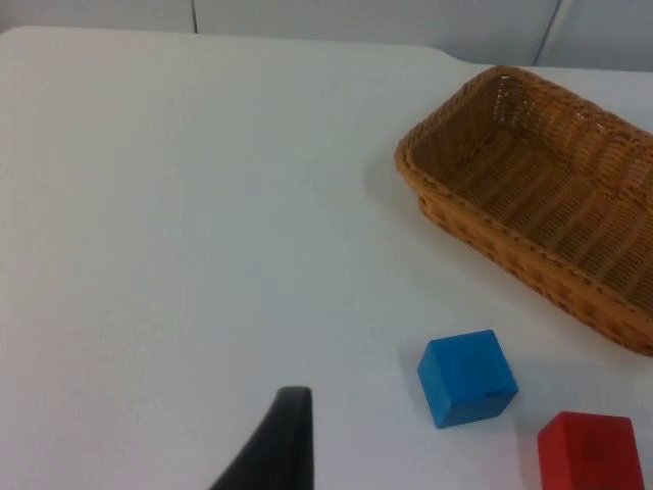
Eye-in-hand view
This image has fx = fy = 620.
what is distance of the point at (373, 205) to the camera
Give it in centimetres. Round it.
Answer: Around 58 centimetres.
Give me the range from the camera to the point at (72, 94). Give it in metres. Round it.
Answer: Around 0.63 metres.
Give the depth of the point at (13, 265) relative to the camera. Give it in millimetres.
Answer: Around 510 millimetres.
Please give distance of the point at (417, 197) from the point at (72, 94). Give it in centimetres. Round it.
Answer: Around 36 centimetres.
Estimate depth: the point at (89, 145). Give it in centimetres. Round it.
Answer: Around 59 centimetres.
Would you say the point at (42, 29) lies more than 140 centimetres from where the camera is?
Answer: No.
